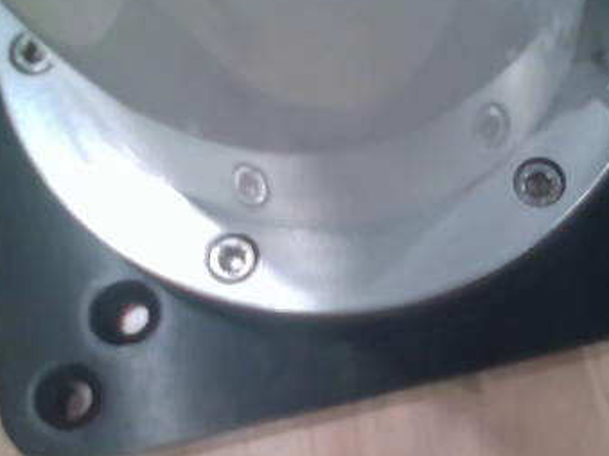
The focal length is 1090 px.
Please compare the point at [430, 81] and the black plate at [370, 349] and say which is nearer to the camera.
the point at [430, 81]
In three-dimensional space, how far apart are the black plate at [370, 349] and the point at [602, 4]? Round it.
about 0.07 m
Could you estimate how far the point at [329, 257] is from the camera? Round it.
about 0.19 m
Camera-to-point at [586, 284] range? Round it.
about 0.19 m
Compute the depth of the point at [557, 192] in camera coordinates. Round it.
about 0.18 m
Distance of the point at [169, 178] from the lens? Round it.
about 0.19 m
